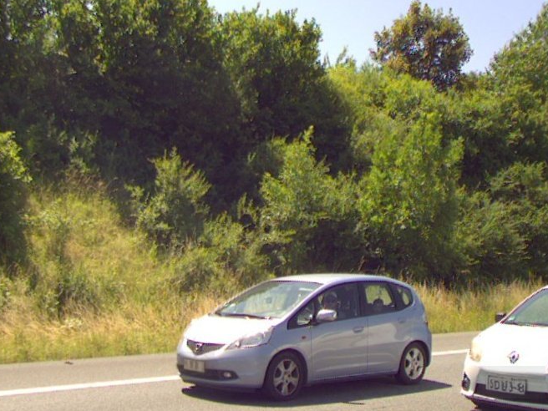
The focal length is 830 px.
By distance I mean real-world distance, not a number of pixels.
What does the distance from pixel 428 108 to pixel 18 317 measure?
23.4 meters

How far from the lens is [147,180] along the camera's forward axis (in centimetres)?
2733

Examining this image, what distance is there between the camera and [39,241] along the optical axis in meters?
21.4

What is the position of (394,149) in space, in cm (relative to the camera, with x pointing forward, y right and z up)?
(2839, 397, 174)

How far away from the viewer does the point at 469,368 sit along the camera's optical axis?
30.7 feet

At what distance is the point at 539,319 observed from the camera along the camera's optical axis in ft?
30.7

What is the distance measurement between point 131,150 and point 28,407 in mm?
20138

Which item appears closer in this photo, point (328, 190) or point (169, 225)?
point (169, 225)

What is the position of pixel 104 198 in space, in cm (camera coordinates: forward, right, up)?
(2489, -519, 20)

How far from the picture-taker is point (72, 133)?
87.5 feet

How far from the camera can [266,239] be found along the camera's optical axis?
22992 mm

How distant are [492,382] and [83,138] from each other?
1925cm

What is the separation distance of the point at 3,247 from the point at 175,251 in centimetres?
481

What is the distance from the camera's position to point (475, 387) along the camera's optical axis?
9.23 metres

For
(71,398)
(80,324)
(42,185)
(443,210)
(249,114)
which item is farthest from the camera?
(249,114)

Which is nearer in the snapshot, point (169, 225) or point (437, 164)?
point (169, 225)

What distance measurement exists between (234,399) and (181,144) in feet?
67.4

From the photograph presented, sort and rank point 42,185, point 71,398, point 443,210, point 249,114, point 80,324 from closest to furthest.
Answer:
point 71,398, point 80,324, point 42,185, point 443,210, point 249,114

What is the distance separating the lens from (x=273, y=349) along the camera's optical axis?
9.67 meters

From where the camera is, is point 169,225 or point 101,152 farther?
point 101,152

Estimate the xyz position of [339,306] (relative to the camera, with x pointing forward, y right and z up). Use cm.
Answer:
(1228, 94, -143)

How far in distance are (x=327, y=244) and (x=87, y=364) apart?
16443 mm

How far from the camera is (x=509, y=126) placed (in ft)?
124
